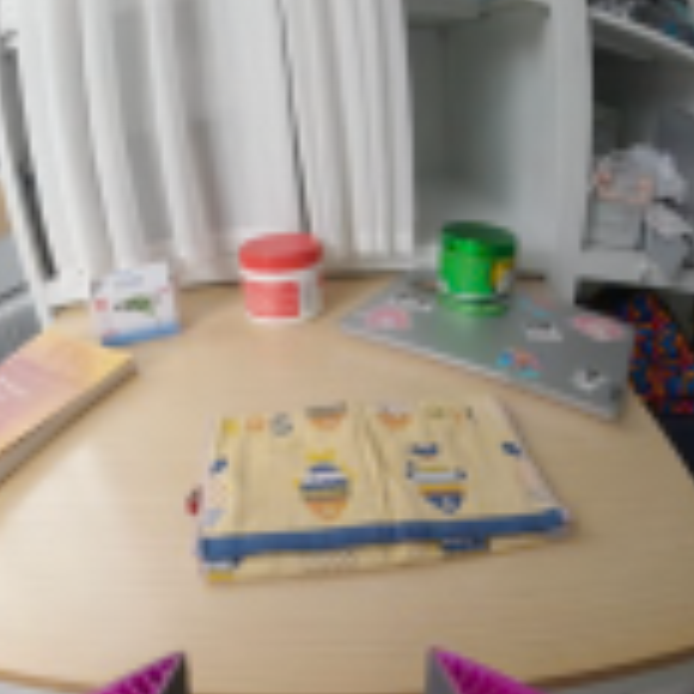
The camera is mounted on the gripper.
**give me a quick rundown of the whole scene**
A light wooden table has a folded patterned cloth in the middle, with a book, a small white box, a red-lidded tub and a green container on a closed laptop around it. White curtains and shelving are behind the table. Two magenta gripper fingers show at the bottom edge.

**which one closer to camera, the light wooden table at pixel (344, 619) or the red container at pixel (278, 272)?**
the light wooden table

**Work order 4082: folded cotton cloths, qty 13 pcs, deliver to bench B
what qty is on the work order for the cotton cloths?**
13 pcs

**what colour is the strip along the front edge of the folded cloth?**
blue

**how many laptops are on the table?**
one

